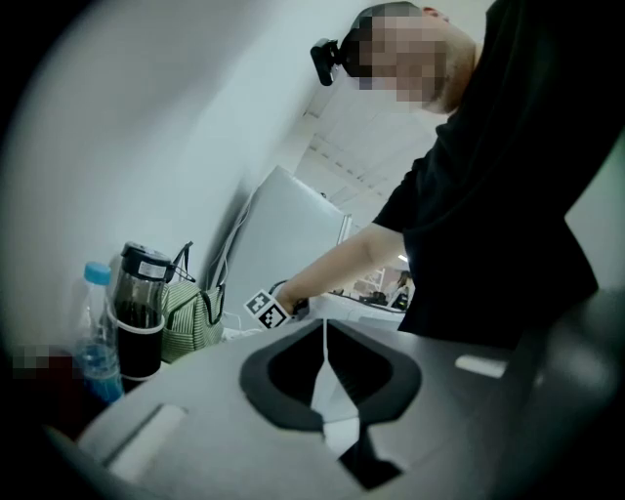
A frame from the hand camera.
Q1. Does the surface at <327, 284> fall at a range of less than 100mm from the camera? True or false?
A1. False.

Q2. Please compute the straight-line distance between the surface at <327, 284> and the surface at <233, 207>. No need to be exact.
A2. ~602mm.

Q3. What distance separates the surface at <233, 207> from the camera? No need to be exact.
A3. ~650mm.

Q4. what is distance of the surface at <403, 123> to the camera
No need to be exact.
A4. ~1175mm.

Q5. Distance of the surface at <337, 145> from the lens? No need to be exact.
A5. ~1807mm.

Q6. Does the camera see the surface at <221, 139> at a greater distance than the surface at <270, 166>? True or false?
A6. False.

